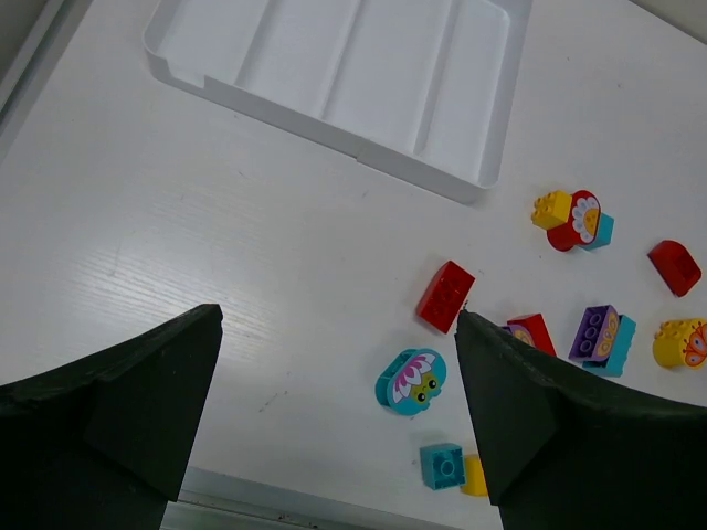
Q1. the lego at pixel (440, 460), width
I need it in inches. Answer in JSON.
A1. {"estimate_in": 1.4}

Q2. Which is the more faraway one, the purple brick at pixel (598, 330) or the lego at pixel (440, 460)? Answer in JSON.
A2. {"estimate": "purple brick"}

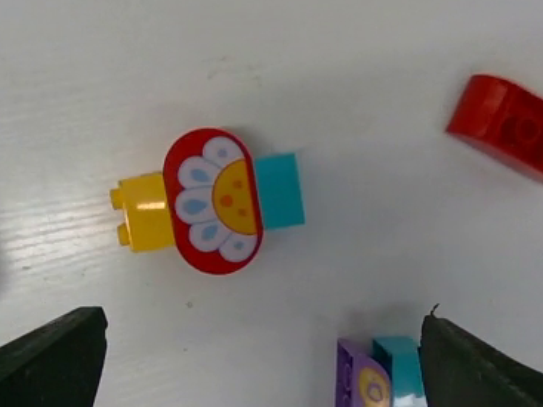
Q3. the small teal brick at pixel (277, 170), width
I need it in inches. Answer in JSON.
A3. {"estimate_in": 0.7}

